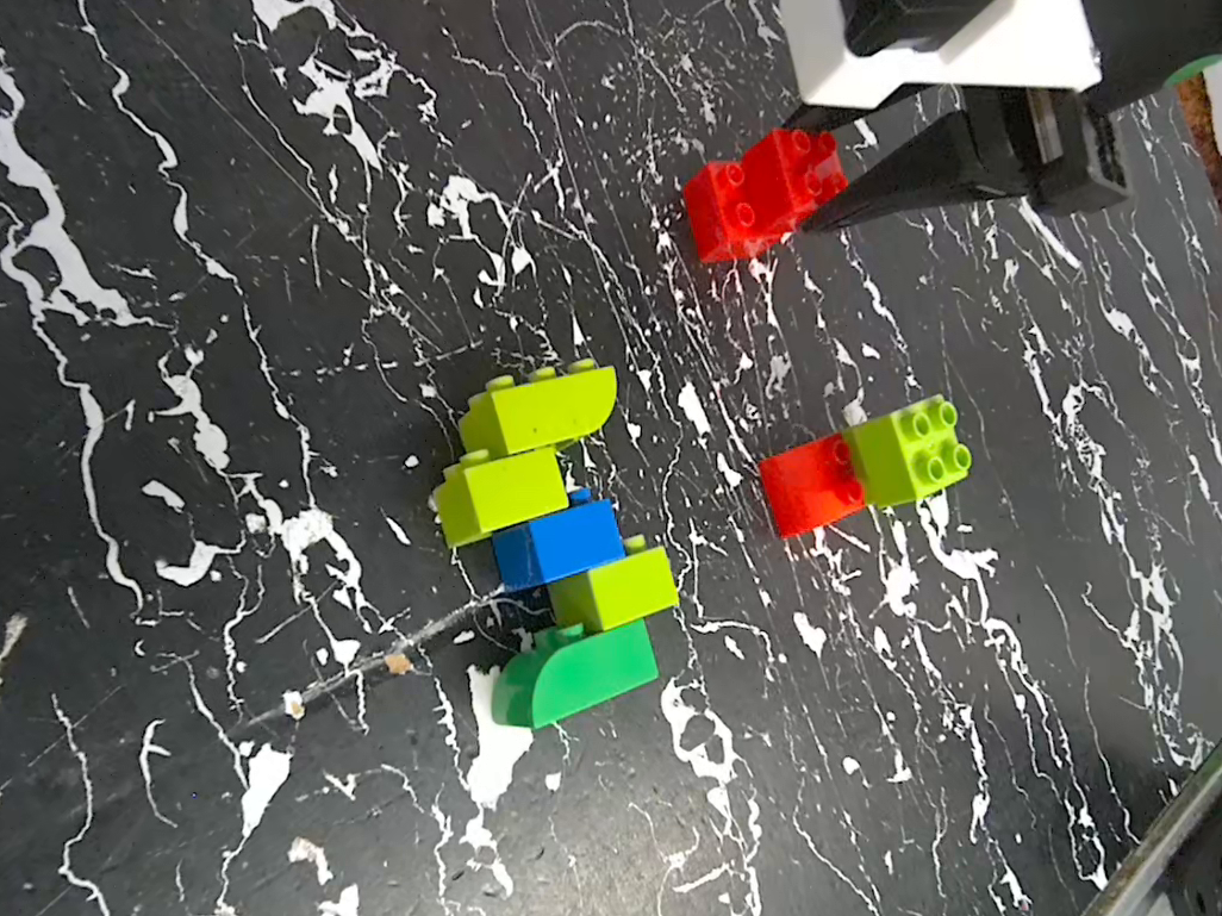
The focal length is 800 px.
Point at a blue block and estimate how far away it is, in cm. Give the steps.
Position in the image: (565, 543)
Edges: (498, 559), (616, 519)
Size in the image = √((616 - 498)² + (559 - 519)²) = 125 px
Physical size ≈ 4.0 cm
Depth = focal length × physical size / size in the image = 800 × 4.0 / 125 = 25.6 cm
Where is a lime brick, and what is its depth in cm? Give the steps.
Position in the image: (906, 449)
Edges: (857, 472), (955, 437)
Size in the image = √((955 - 857)² + (472 - 437)²) = 104 px
Physical size ≈ 3.7 cm
Depth = focal length × physical size / size in the image = 800 × 3.7 / 104 = 28.5 cm
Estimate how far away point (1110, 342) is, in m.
0.468
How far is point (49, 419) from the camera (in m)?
0.217
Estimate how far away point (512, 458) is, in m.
0.244
